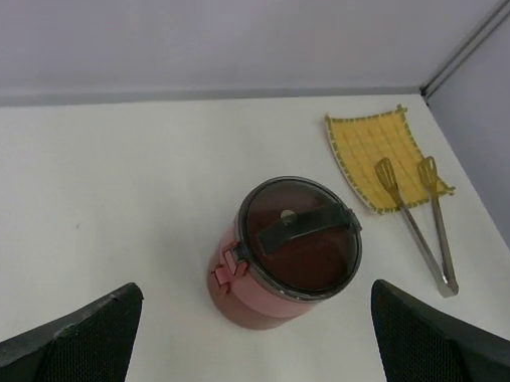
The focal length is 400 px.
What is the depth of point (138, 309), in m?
0.147
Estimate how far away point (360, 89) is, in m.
0.853
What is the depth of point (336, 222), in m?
0.415
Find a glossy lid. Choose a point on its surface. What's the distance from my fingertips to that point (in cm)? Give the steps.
Where the fingertips would meet: at (251, 290), depth ≈ 14.9 cm
Glossy lid: at (298, 231), depth ≈ 39.6 cm
Forward = object depth − fingertip depth = 39.6 − 14.9 = 24.7 cm
Right of the fingertips ≈ 4.4 cm
Down from the fingertips ≈ -2.8 cm
Total distance = √(forward² + right² + down²) = √(24.7² + 4.4² + (-2.8)²) = 25.2 cm
